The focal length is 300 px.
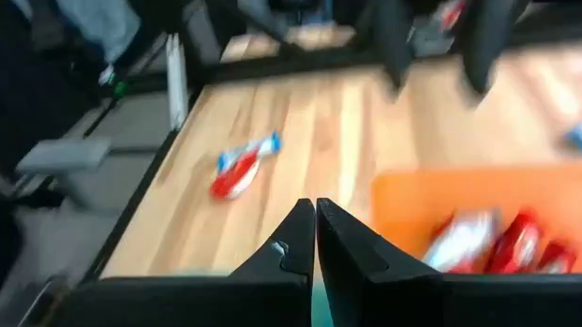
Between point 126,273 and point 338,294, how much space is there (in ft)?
1.14

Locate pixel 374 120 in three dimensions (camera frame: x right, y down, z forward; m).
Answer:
(0.117, -0.061, 0.427)

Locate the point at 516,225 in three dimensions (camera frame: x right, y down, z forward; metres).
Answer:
(0.196, 0.054, 0.261)

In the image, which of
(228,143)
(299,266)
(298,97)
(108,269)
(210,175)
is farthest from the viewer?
(298,97)

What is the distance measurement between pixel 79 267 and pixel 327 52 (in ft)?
1.60

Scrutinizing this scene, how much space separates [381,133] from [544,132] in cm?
18.3

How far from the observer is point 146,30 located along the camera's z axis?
2.88m

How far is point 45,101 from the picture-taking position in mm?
2120

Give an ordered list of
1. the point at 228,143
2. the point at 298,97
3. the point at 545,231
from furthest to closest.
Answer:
the point at 298,97 > the point at 228,143 > the point at 545,231

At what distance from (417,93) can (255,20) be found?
10.81 inches

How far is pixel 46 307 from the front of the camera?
29.4 centimetres

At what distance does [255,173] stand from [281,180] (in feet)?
0.13

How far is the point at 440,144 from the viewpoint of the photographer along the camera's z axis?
14.64 inches

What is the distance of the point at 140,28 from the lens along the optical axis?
278.9 cm

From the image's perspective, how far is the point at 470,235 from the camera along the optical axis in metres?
0.27

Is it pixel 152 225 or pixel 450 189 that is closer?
pixel 450 189

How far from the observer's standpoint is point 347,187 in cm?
36.0

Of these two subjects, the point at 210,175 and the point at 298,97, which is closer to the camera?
the point at 210,175

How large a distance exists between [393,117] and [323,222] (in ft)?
1.21

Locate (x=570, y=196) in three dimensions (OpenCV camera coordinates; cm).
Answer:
(24.3, 2.9, 26.1)

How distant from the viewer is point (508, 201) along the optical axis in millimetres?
284

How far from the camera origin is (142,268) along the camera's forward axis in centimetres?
34.6

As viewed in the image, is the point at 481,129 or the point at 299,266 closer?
the point at 299,266
